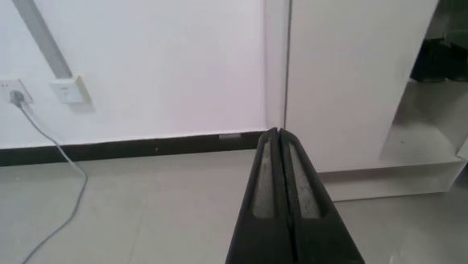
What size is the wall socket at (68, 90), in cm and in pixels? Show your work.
True size ~ 6.3 cm
Endpoints: (67, 78), (71, 104)
Size in the image = sqrt((71 - 67)**2 + (104 - 78)**2) = 26 px
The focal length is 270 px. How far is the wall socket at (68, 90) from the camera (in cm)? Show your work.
Depth = focal length * true size / size in the image = 270 * 6.3 / 26 = 65.4 cm
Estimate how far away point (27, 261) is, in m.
0.565
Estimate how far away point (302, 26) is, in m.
0.376
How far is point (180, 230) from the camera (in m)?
0.612
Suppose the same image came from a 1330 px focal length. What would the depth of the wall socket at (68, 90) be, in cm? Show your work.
Depth = focal length * true size / size in the image = 1330 * 6.3 / 26 = 322.3 cm
